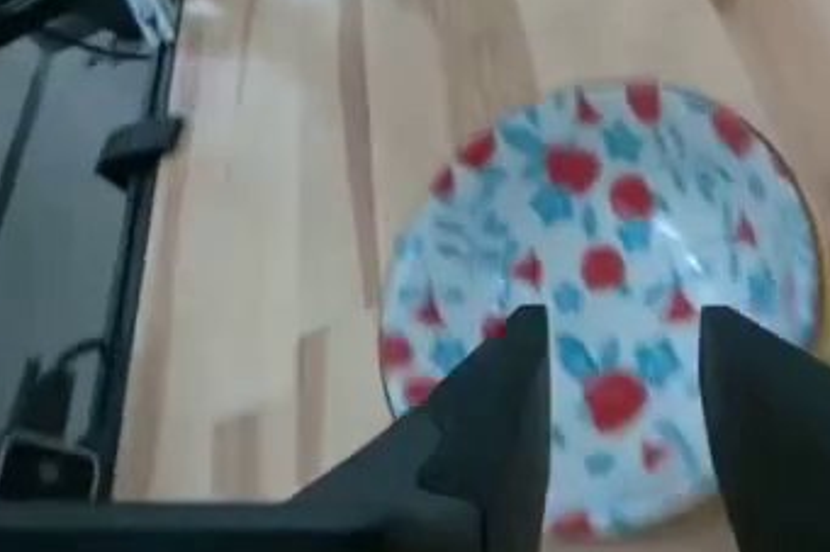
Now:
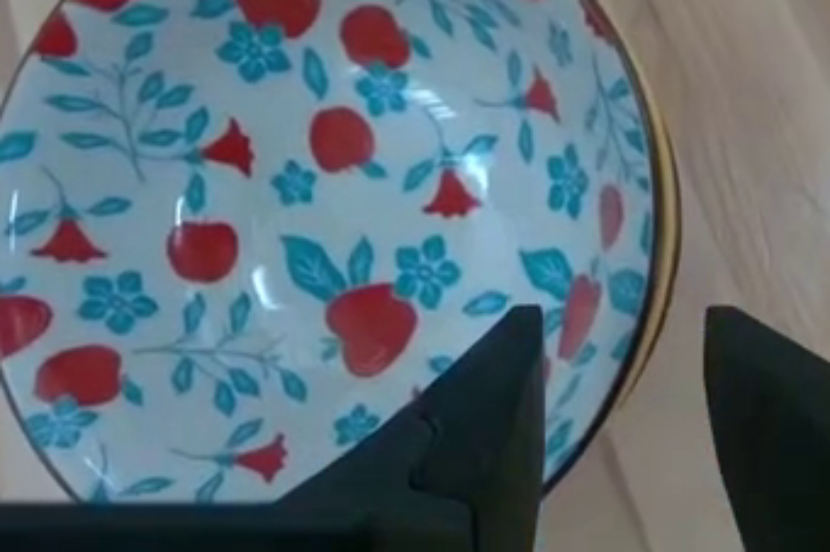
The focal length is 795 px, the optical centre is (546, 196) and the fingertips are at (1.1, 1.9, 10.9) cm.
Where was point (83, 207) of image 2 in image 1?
[439, 293]
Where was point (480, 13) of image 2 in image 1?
[706, 176]
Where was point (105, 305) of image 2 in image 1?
[443, 357]
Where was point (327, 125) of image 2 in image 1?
[593, 256]
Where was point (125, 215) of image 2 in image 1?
[461, 304]
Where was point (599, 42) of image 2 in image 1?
[783, 184]
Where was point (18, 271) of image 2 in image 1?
[400, 323]
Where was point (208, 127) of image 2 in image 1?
[517, 252]
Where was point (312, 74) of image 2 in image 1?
[588, 220]
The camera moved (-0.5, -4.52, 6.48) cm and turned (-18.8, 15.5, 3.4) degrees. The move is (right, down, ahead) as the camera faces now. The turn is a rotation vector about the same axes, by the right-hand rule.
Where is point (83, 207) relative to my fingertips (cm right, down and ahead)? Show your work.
Same point in image 1: (439, 293)
Lens distortion: small
Without the rotation = (439, 293) rotated by (18.8, -15.5, -3.4) degrees = (199, 39)
Disparity in y = 39 - 207 = -168 px
Pixels from centre = 39 - 196 = -157 px
Depth = (focal length * move down - pixels from centre * move ahead) / disparity = (795 * (-4.52) - (-157) * 6.48) / (-168) = (-3593.4 - (-1017.36)) / (-168) = -2576.04 / (-168) = 15.3 cm
Right of the camera = (x - centre x) * depth / focal length = (83 - 546) * 15.3 / 795 = -8.9 cm
Down from the camera = (y - centre y) * depth / focal length = (207 - 196) * 15.3 / 795 = 0.2 cm
Offset = (right, down, depth) - fingertips = (-8.9, 0.2, 15.3) - (1.1, 1.9, 10.9) = (-10.0, -1.7, 4.4) cm
Between the fingers? no
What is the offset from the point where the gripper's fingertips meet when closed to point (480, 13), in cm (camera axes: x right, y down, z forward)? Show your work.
Same point in image 1: (706, 176)
Lens distortion: small
Without the rotation = (706, 176) rotated by (18.8, -15.5, -3.4) degrees = (481, -99)
Disparity in y = -99 - 13 = -112 px
Pixels from centre = -99 - 196 = -295 px
Depth = (focal length * move down - pixels from centre * move ahead) / disparity = (795 * (-4.52) - (-295) * 6.48) / (-112) = (-3593.4 - (-1911.6)) / (-112) = -1681.8 / (-112) = 15.0 cm
Right of the camera = (x - centre x) * depth / focal length = (480 - 546) * 15.0 / 795 = -1.2 cm
Down from the camera = (y - centre y) * depth / focal length = (13 - 196) * 15.0 / 795 = -3.5 cm
Offset = (right, down, depth) - fingertips = (-1.2, -3.5, 15.0) - (1.1, 1.9, 10.9) = (-2.3, -5.4, 4.1) cm
Between the fingers? no
